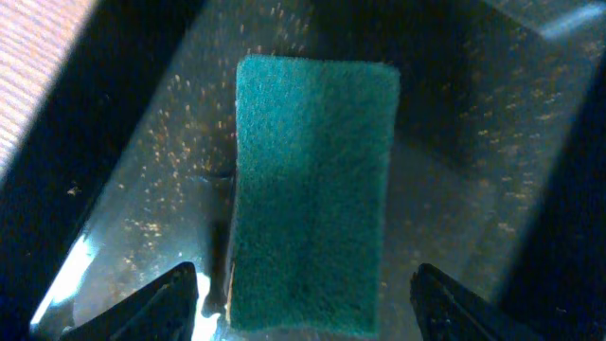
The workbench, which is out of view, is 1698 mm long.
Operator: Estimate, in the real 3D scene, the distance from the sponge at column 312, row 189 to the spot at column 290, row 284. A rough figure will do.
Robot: about 0.03 m
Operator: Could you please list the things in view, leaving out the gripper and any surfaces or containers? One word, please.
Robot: Sponge
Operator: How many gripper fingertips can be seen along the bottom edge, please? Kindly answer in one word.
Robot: Two
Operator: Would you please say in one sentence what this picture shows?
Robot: A dark green rectangular sponge lies on a shiny black surface speckled with small spots, with the dark tips of a gripper at the bottom edge.
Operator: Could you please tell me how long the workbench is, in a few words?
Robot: 1698 mm long
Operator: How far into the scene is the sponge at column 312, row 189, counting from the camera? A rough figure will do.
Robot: about 0.10 m
